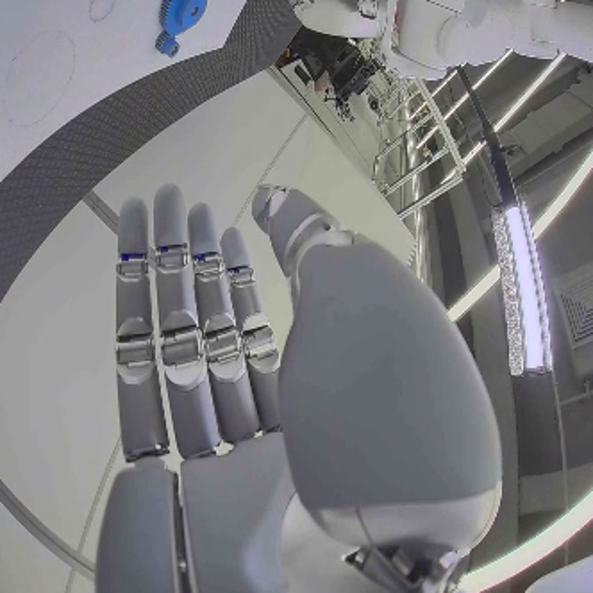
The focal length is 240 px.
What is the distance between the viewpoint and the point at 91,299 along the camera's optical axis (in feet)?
2.203

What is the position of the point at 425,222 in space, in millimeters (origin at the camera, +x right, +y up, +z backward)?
(1316, 598, -2187)

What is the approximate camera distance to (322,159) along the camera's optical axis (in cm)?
103.6

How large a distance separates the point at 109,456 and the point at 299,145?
54.49 inches

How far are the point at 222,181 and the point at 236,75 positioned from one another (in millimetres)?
468

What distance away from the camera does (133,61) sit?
0.162 m

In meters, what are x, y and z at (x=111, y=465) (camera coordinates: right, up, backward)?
(-0.811, -0.597, -0.783)

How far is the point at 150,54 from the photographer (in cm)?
17.8

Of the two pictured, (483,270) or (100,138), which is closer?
(100,138)

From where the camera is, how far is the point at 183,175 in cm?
81.6

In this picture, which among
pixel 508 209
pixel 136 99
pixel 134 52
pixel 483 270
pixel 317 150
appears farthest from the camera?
pixel 483 270

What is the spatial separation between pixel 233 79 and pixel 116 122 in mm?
328

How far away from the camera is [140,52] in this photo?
161 millimetres

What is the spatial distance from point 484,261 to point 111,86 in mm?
2321

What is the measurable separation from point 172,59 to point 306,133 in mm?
894

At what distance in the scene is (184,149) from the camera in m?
0.801

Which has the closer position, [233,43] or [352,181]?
[233,43]

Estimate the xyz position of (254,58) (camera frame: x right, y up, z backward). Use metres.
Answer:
(-0.100, 0.437, -0.442)

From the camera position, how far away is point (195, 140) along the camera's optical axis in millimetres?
818

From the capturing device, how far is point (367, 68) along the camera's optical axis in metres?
1.311

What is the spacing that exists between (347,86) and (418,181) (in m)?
1.264

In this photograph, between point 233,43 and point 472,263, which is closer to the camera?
point 233,43

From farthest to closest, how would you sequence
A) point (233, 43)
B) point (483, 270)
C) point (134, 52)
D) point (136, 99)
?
point (483, 270), point (233, 43), point (136, 99), point (134, 52)
